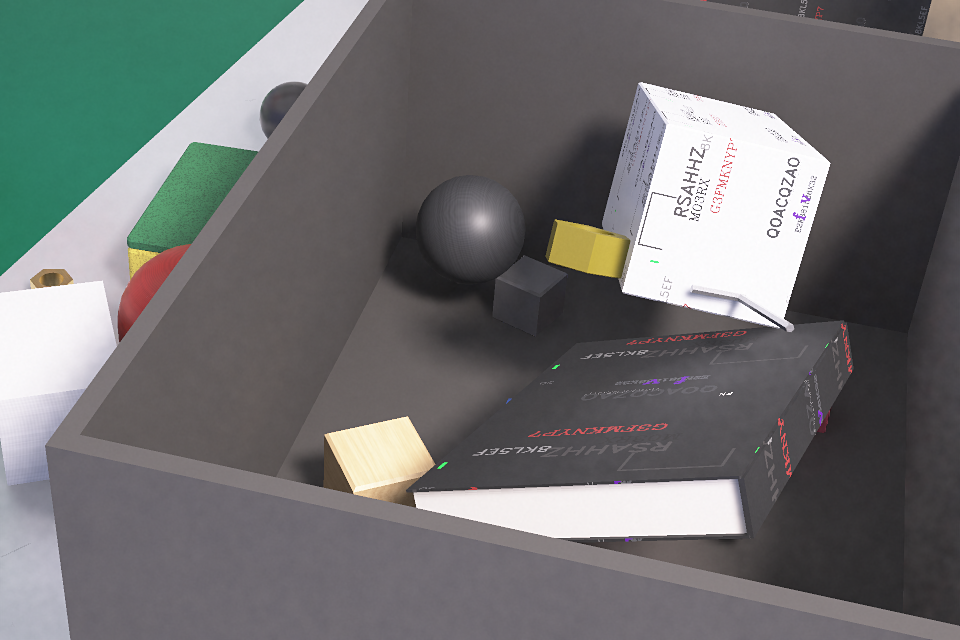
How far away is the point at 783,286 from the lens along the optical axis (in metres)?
0.642

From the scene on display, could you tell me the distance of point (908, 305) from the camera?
820 mm

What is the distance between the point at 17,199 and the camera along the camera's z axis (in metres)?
2.367

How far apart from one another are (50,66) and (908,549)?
231.9 cm

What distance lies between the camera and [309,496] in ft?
1.486

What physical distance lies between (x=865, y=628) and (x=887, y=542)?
0.281 metres

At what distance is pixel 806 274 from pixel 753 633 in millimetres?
413

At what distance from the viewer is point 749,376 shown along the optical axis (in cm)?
58.8

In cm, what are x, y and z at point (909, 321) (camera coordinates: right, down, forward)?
(23.1, 0.1, 82.5)

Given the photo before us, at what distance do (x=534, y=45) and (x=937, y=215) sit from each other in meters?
0.224

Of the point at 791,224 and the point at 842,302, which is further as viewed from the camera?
the point at 842,302

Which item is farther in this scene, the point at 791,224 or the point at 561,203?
the point at 561,203

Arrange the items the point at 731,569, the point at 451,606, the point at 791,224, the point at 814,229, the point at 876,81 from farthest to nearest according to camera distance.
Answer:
the point at 814,229 → the point at 876,81 → the point at 731,569 → the point at 791,224 → the point at 451,606

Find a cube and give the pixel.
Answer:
[529,295]

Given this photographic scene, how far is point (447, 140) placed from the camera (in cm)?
82.9

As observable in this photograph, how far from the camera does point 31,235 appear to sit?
2.291 meters

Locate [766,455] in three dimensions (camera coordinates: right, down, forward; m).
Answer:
(0.095, 0.045, 0.511)

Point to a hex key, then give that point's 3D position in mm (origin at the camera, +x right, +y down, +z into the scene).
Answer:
(745, 302), at (109, -7, 629)

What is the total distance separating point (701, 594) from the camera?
43.5 cm
